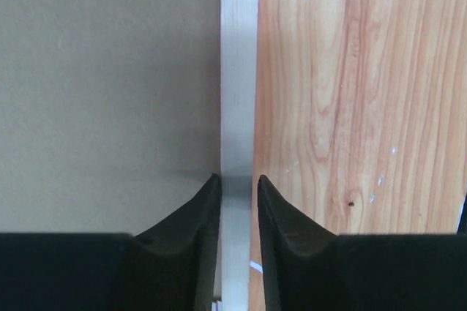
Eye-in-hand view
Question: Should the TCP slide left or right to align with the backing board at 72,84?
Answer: left

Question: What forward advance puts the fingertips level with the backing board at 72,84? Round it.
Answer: 3 centimeters

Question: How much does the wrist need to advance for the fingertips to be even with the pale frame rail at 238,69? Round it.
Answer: 3 centimeters

